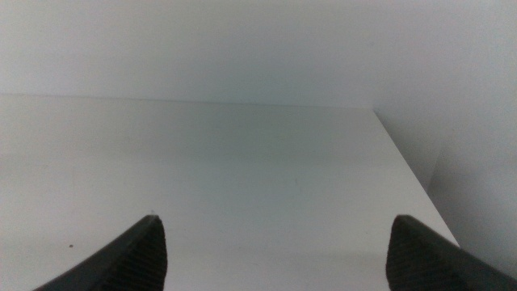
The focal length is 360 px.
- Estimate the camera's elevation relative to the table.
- 247 mm
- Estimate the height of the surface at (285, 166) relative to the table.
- 0 mm
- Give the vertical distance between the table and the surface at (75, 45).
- 91 mm
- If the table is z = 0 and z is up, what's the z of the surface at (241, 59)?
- 80 mm
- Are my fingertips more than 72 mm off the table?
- yes
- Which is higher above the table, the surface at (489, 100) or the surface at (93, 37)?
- the surface at (93, 37)
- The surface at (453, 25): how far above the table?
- 152 mm
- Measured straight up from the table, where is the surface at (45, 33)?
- 108 mm
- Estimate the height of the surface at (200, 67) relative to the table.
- 63 mm
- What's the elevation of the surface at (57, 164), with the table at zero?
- 0 mm
